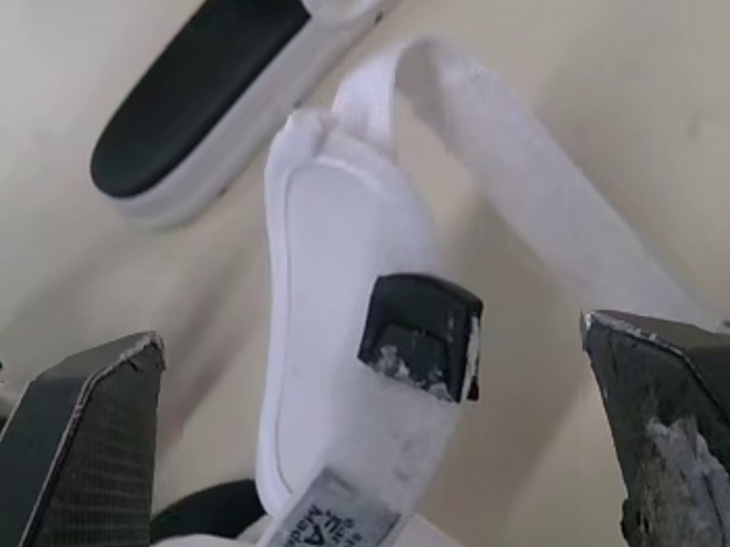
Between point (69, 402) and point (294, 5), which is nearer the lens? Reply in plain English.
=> point (69, 402)
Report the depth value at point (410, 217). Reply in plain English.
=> 130 mm.
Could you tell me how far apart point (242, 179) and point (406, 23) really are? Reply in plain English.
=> Somewhere around 90 mm.
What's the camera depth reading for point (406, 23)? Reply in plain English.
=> Looks like 317 mm.
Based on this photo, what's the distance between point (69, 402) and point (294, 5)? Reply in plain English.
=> My estimate is 269 mm.
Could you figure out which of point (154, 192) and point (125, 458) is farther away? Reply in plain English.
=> Point (154, 192) sits farther back.
